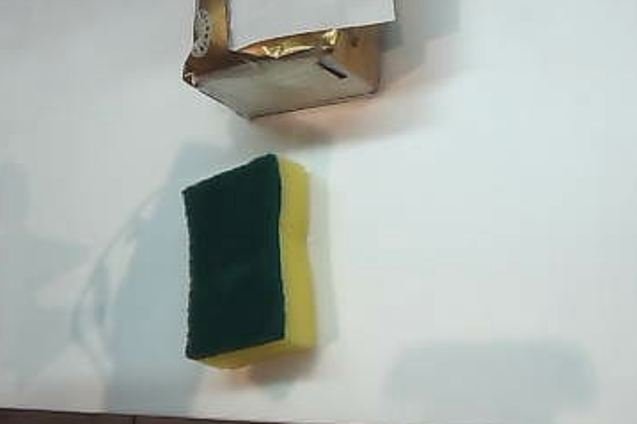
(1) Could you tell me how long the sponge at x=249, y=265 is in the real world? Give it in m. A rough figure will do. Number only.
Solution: 0.11
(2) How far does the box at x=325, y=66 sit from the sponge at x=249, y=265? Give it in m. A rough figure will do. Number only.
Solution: 0.11
